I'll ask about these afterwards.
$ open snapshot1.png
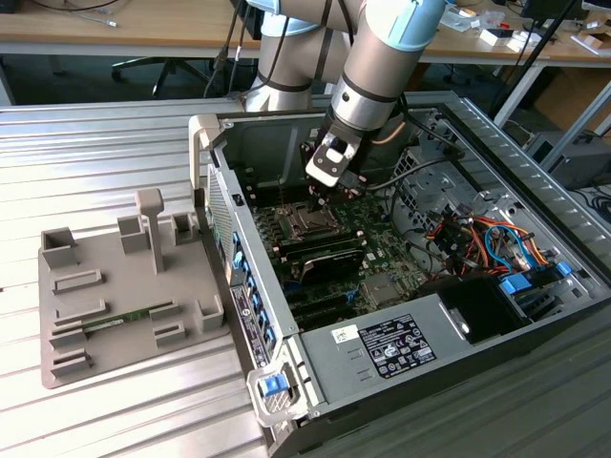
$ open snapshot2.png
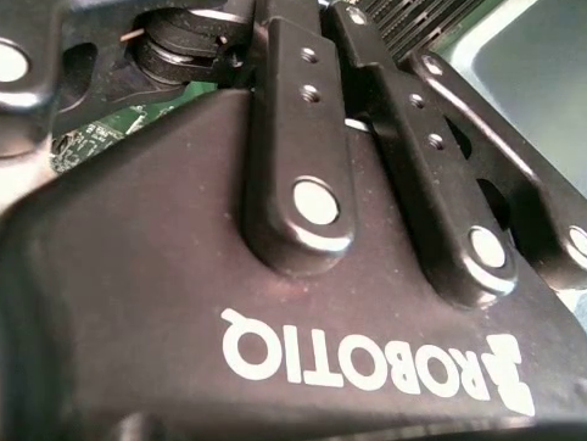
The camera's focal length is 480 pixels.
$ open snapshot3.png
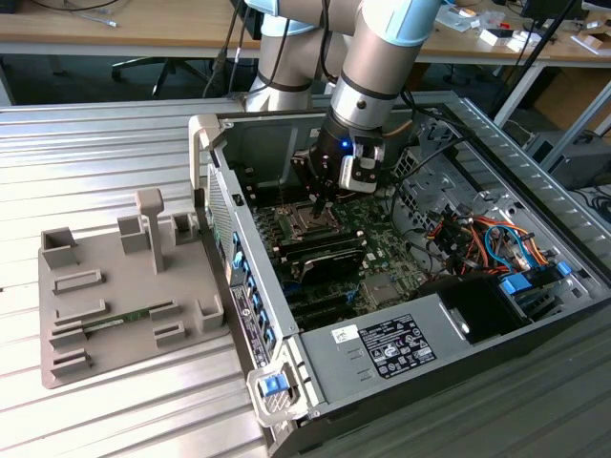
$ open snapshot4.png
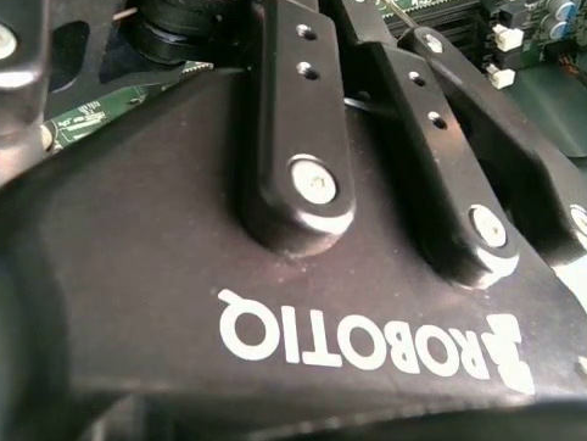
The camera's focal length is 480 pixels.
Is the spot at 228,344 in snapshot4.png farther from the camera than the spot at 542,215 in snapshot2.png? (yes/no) no
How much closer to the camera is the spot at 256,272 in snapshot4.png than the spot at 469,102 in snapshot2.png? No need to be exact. 5 cm
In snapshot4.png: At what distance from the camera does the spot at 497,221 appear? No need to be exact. 9 cm
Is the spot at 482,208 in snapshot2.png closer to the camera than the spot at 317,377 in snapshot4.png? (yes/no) no
